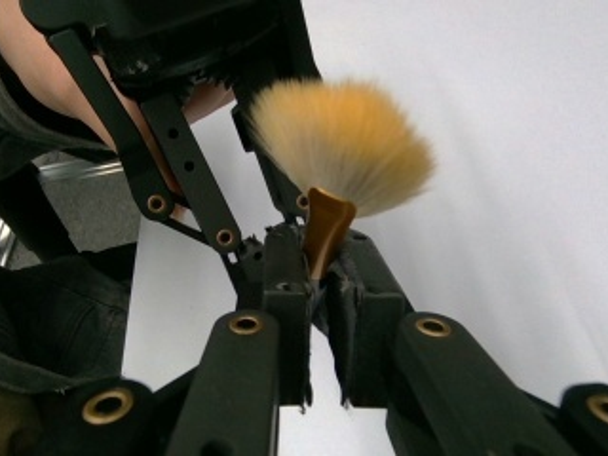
<question>How far is the surface at x=227, y=118 from me, looking through this camera? I need it in m.</question>
<answer>0.363</answer>
<question>I want to know how far the surface at x=227, y=118 is from the brush located at x=342, y=151. I need it in m.</question>
<answer>0.301</answer>
<question>Tell me the distance from the viewpoint to the brush located at x=342, y=151. I need it in m.</question>
<answer>0.084</answer>
<question>is the camera less than 0.3 m away from the surface at x=303, y=422
Yes or no?</question>
<answer>Yes.</answer>
<question>Is the surface at x=348, y=265 at less than 0.04 m from the camera? Yes or no?</question>
<answer>No.</answer>
<question>Give me the depth of the surface at x=420, y=295. I need it in m.</question>
<answer>0.249</answer>
<question>Which is closer: the surface at x=508, y=339, the surface at x=236, y=44?</question>
<answer>surface at x=236, y=44</answer>
<question>Range to the surface at x=464, y=209? I need it in m.</question>
<answer>0.277</answer>
